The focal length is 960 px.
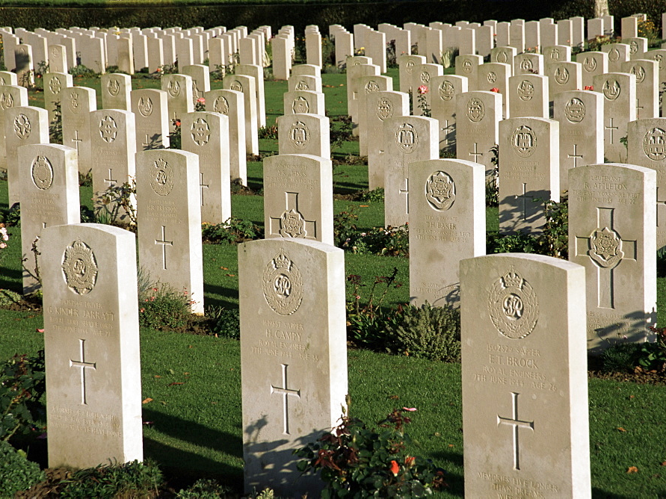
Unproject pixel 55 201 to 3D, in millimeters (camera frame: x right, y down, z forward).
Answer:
(-2632, -458, 9087)

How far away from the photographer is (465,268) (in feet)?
17.1

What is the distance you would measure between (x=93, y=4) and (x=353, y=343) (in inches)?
1394

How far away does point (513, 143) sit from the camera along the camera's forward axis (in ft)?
34.5

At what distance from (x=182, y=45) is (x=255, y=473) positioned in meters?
24.9

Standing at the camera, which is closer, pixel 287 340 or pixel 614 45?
pixel 287 340

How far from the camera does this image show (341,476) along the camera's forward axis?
5020mm

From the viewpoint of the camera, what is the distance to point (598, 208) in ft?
25.0

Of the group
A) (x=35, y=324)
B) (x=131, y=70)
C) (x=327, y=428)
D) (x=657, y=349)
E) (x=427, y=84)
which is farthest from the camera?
(x=131, y=70)

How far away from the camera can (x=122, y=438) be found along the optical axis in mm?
5762

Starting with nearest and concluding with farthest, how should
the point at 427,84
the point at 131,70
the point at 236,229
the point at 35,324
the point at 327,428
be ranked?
the point at 327,428
the point at 35,324
the point at 236,229
the point at 427,84
the point at 131,70

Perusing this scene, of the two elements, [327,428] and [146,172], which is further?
[146,172]

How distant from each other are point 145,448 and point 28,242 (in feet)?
13.1

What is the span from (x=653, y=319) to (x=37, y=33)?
2761cm

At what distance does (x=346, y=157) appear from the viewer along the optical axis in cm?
1677

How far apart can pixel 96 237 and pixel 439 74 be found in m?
13.6

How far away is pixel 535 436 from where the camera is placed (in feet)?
16.5

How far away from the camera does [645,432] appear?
6218 mm

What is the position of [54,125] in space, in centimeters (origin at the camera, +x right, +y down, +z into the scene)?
(-511, -227, 1753)

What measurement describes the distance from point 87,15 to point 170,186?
33.1 meters

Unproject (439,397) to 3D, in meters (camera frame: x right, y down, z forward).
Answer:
(0.77, 1.06, 6.89)

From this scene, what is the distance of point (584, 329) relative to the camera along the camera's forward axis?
16.3 feet

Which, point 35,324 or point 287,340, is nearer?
point 287,340
